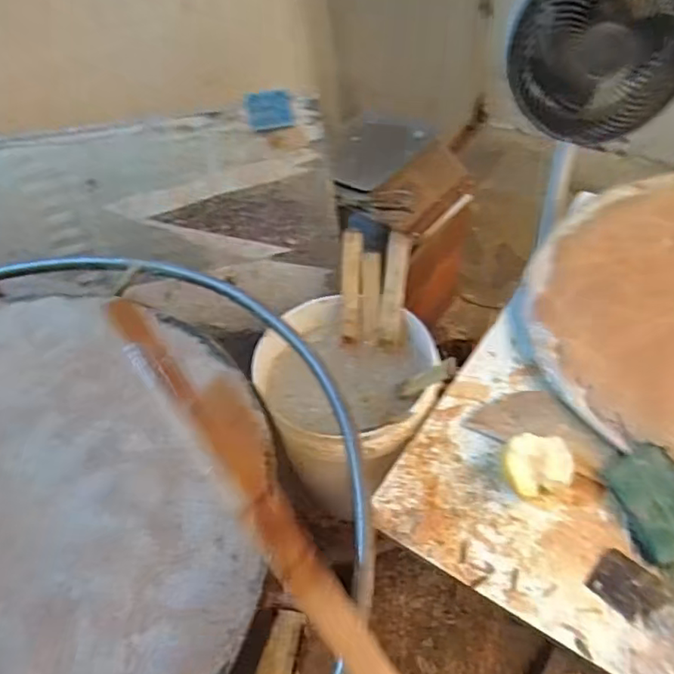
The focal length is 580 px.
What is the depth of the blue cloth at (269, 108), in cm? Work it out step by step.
Opposite edges: (246, 115), (292, 106)
True span ~ 7.3 cm
Span in the image = sqrt((292 - 246)**2 + (115 - 106)**2) = 47 px
Depth = focal length * true span / span in the image = 580 * 7.3 / 47 = 90.1 cm
